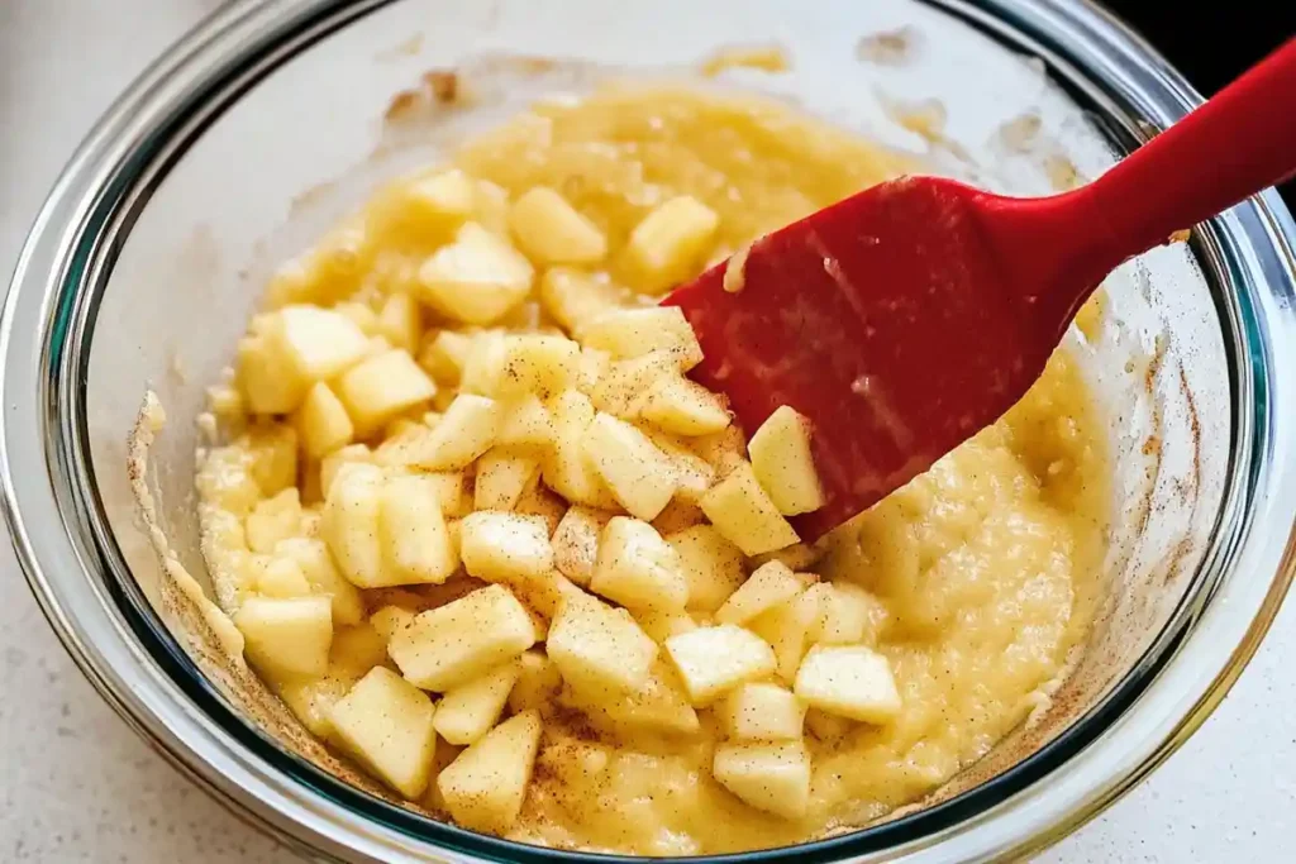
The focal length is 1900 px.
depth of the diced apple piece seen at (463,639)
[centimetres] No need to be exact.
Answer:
35 centimetres
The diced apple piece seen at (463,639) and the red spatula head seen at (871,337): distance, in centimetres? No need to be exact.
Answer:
10 centimetres
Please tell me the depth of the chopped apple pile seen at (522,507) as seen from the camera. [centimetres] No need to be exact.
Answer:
38 centimetres
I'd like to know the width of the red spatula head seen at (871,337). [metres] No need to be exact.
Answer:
0.06 metres
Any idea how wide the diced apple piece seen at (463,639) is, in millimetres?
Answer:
14 millimetres
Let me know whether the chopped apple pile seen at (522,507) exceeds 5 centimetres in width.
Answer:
yes
